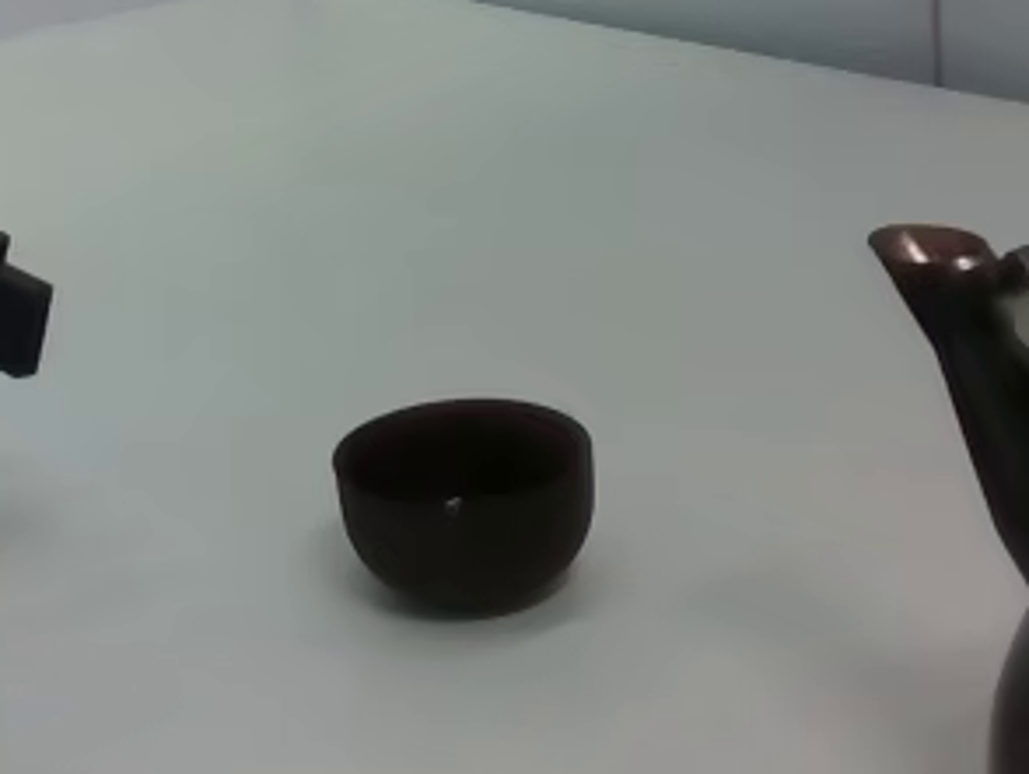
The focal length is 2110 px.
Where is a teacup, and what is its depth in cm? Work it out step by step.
Location: (463, 499)
Edge pixels: (341, 509), (593, 509)
Apparent size = 593 − 341 = 252 px
Physical size ≈ 4.9 cm
Distance = focal length × physical size ÷ apparent size = 2110 × 4.9 ÷ 252 = 41.0 cm
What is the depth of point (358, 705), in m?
0.39
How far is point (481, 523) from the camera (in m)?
0.40
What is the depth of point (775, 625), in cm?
40.1
